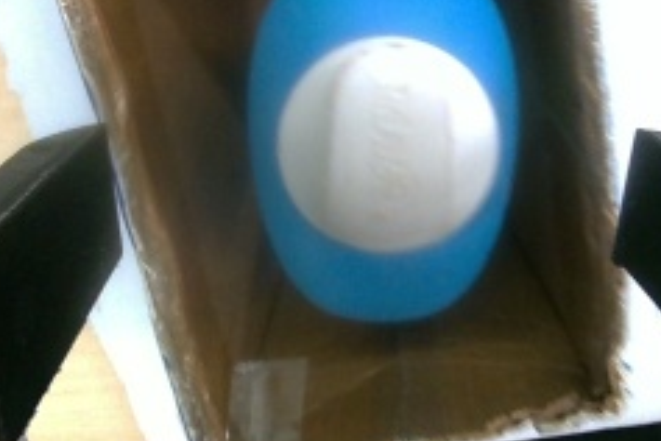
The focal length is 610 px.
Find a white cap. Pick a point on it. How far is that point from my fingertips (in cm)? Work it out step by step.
Where the fingertips would meet: pixel (362, 171), depth: about 11.2 cm
White cap: pixel (386, 129), depth: about 8.5 cm
Ahead = object depth - fingertip depth = 8.5 - 11.2 = -2.7 cm
Right of the fingertips: about 0.1 cm
Down from the fingertips: about -0.7 cm
Straight-line distance = sqrt(ahead^2 + right^2 + down^2) = sqrt((-2.7)^2 + 0.1^2 + (-0.7)^2) = 2.8 cm
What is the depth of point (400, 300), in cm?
11.1
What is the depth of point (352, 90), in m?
0.085
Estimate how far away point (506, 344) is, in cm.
14.8
